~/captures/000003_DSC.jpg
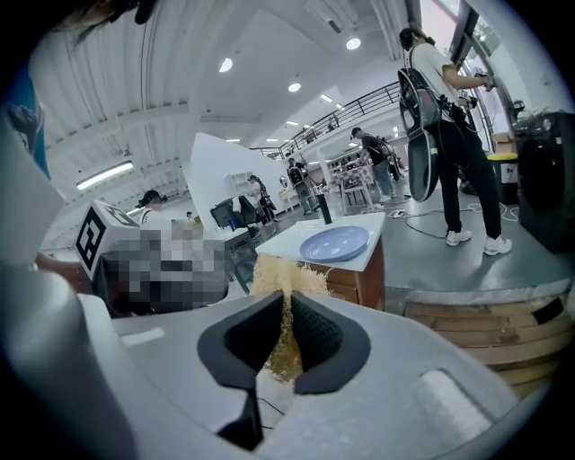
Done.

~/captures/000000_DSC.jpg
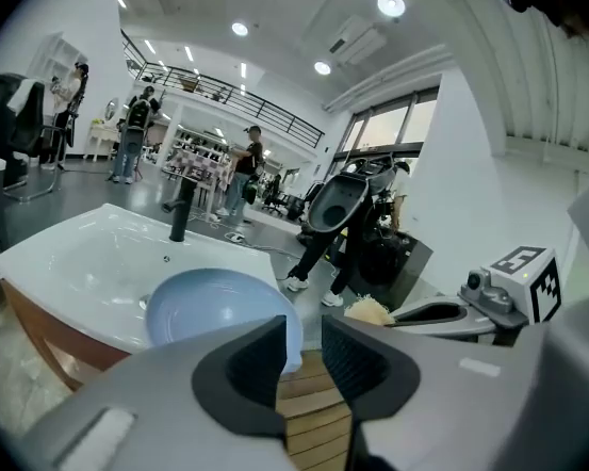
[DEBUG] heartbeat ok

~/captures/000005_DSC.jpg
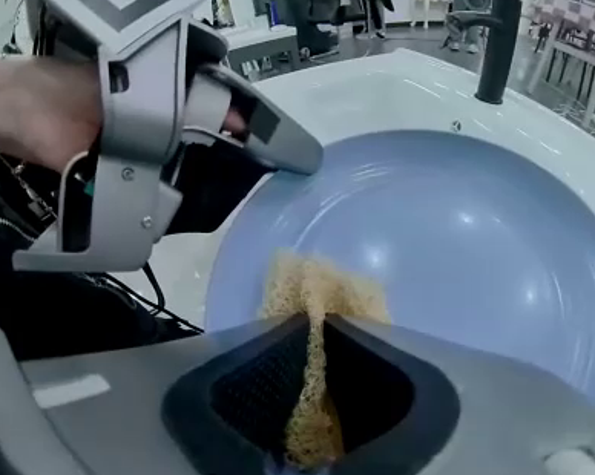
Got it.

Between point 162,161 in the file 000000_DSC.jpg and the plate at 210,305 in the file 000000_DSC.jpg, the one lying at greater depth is point 162,161 in the file 000000_DSC.jpg.
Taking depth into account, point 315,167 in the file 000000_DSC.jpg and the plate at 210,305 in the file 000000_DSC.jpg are 579 centimetres apart.
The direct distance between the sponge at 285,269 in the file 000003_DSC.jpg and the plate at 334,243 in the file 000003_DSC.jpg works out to 42 centimetres.
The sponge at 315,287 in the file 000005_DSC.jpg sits 12 centimetres from the camera.
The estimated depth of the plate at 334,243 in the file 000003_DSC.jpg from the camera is 49 centimetres.
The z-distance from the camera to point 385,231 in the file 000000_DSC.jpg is 159 centimetres.
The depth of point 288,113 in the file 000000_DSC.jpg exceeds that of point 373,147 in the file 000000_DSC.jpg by 131 centimetres.
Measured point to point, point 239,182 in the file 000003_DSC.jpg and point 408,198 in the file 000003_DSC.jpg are 400 centimetres apart.
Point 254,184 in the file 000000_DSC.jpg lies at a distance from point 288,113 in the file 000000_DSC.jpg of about 424 centimetres.
